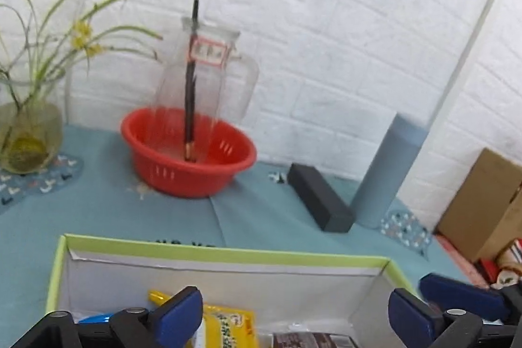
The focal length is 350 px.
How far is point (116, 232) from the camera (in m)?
0.342
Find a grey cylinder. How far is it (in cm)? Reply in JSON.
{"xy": [386, 170], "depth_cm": 53.0}
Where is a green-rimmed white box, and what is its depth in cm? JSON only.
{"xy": [215, 254], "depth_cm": 25.1}
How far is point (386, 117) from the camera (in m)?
0.661
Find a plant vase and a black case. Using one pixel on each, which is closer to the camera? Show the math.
Plant vase: pixel (25, 130), depth ≈ 32.1 cm
Black case: pixel (319, 204), depth ≈ 52.4 cm
Compare the depths: 32.1 < 52.4
Closer to the camera: plant vase
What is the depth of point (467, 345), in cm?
7.7
